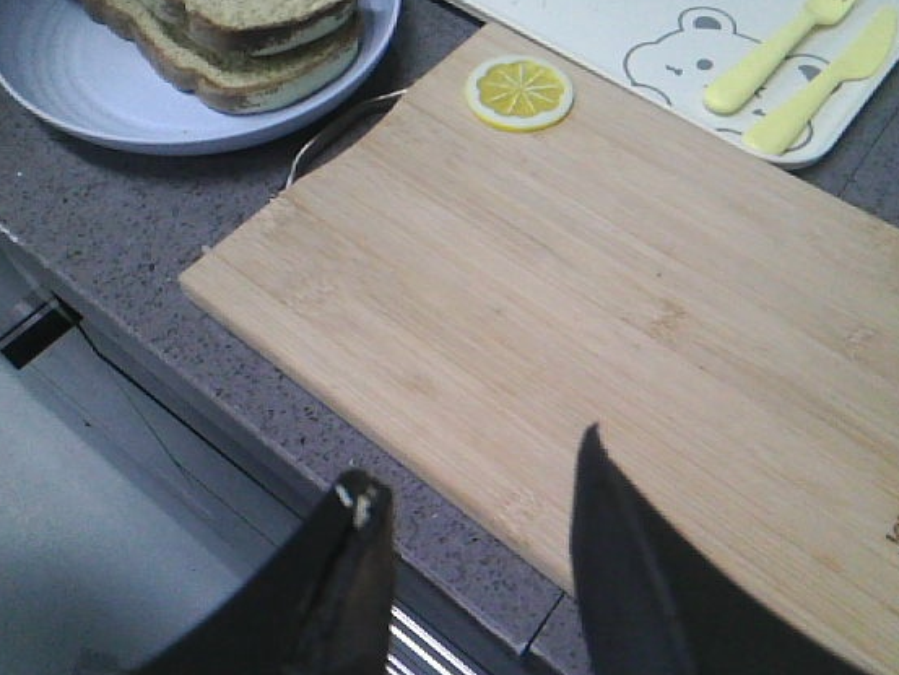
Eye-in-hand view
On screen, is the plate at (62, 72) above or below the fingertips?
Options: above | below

above

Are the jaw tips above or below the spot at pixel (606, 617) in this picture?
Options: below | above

above

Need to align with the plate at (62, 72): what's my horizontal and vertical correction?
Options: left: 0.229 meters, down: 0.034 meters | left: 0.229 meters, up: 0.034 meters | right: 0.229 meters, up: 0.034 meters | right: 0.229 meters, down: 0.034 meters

left: 0.229 meters, up: 0.034 meters

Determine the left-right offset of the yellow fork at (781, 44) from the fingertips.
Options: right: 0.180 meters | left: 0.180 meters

right: 0.180 meters

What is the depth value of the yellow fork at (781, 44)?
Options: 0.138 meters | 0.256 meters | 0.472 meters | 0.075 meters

0.472 meters

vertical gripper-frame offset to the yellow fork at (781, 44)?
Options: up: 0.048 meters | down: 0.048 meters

up: 0.048 meters

